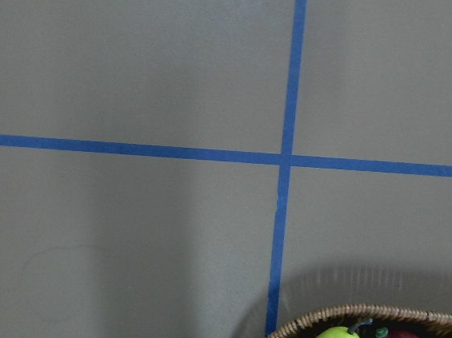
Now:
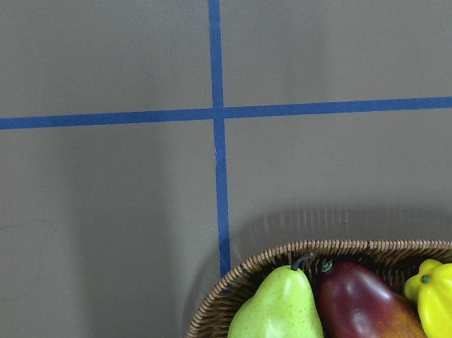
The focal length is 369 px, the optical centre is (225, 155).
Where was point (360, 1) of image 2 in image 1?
[442, 65]
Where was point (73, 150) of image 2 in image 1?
[134, 179]
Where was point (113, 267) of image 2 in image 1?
[158, 301]
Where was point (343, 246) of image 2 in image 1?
[402, 315]
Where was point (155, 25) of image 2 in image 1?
[233, 63]
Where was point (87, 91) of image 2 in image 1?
[156, 121]
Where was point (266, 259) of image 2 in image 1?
[322, 318]
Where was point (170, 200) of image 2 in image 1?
[225, 241]
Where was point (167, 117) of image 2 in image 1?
[233, 157]
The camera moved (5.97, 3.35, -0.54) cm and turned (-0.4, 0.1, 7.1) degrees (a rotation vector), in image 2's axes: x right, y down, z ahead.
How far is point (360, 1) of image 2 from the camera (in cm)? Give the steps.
Match in image 1: (442, 65)
Lens distortion: small
Without the rotation = (442, 65) rotated by (0.4, -0.1, -7.1) degrees = (429, 36)
Shift in x = 429 − 360 = 69 px
Pixels from centre = 429 − 225 = 204 px
Depth = (focal length × move right − pixels from centre × move ahead) ÷ shift = (369 × 5.97 − 204 × (-0.54)) ÷ 69 = (2202.93 − (-110.16)) ÷ 69 = 2313.09 ÷ 69 = 33.5 cm
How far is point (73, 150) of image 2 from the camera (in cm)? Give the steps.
Match in image 1: (134, 179)
Lens distortion: small
Without the rotation = (134, 179) rotated by (0.4, -0.1, -7.1) degrees = (137, 188)
Shift in x = 137 − 73 = 64 px
Pixels from centre = 137 − 225 = -88 px
Depth = (focal length × move right − pixels from centre × move ahead) ÷ shift = (369 × 5.97 − (-88) × (-0.54)) ÷ 64 = (2202.93 − 47.52) ÷ 64 = 2155.41 ÷ 64 = 33.7 cm
